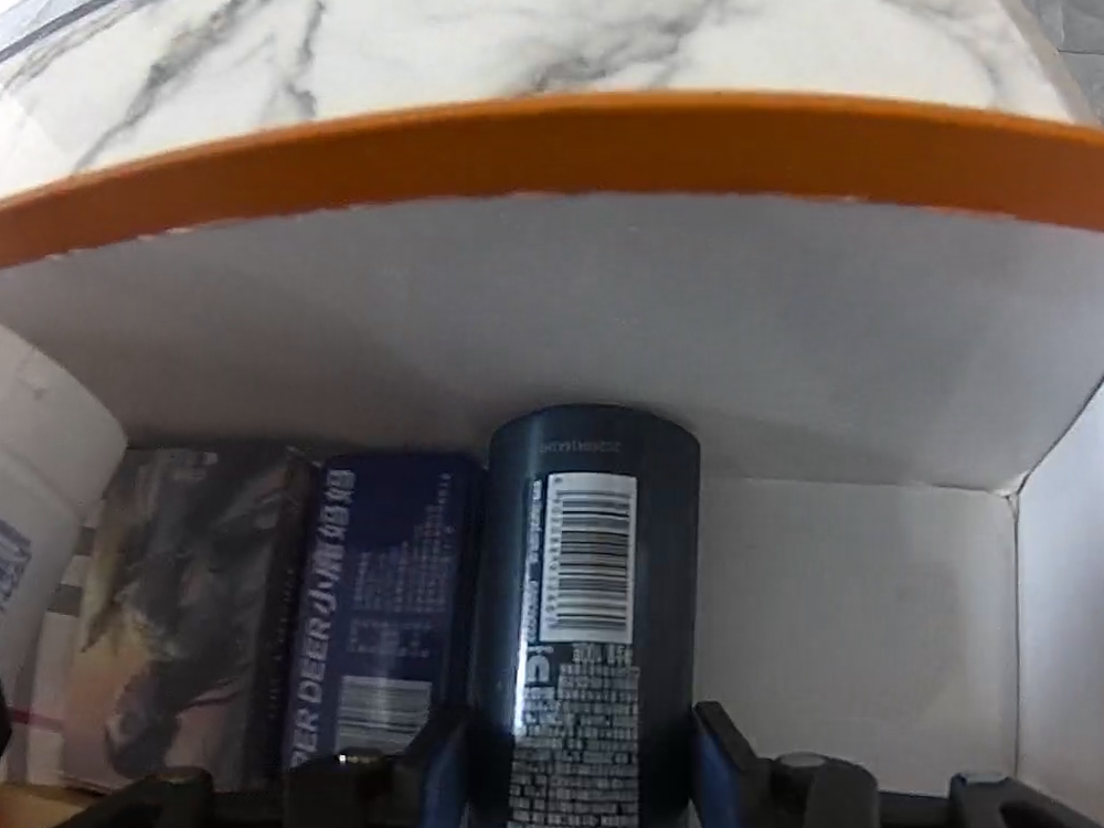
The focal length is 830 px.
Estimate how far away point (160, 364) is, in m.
0.157
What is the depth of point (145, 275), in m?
0.124
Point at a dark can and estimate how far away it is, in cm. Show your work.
Pixel: (587, 634)
Edge pixels: (473, 662), (691, 669)
Apparent size = sqrt((691 - 473)**2 + (669 - 662)**2) = 218 px
Physical size ~ 3.6 cm
Distance = focal length * physical size / apparent size = 830 * 3.6 / 218 = 13.7 cm
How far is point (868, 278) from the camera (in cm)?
11.0
